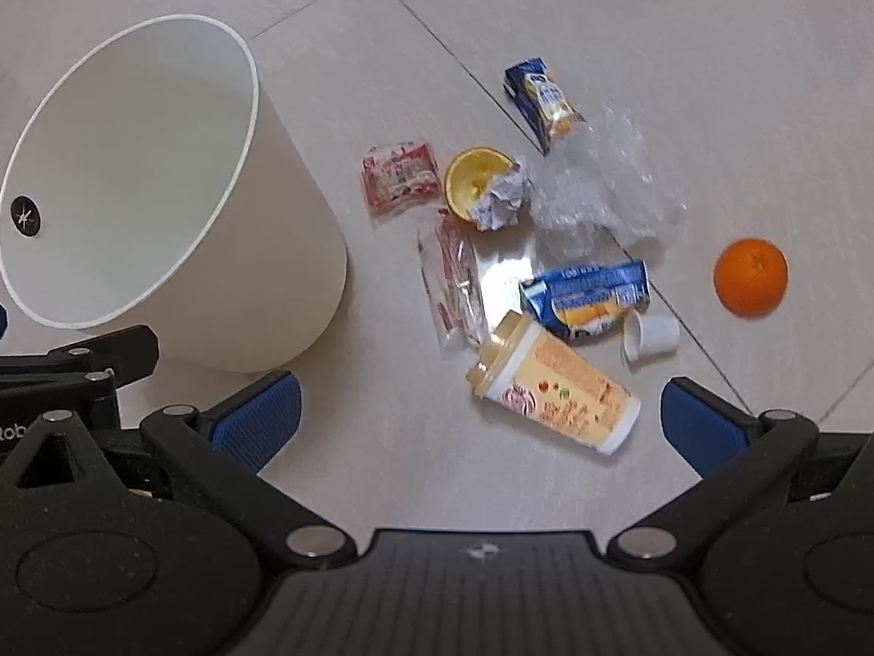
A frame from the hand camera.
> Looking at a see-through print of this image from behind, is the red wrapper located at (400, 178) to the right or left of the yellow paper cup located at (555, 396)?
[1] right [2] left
1
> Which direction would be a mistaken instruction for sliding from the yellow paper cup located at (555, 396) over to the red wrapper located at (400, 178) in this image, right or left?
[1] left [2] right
2
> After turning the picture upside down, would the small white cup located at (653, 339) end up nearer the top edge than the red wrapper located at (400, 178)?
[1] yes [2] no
1
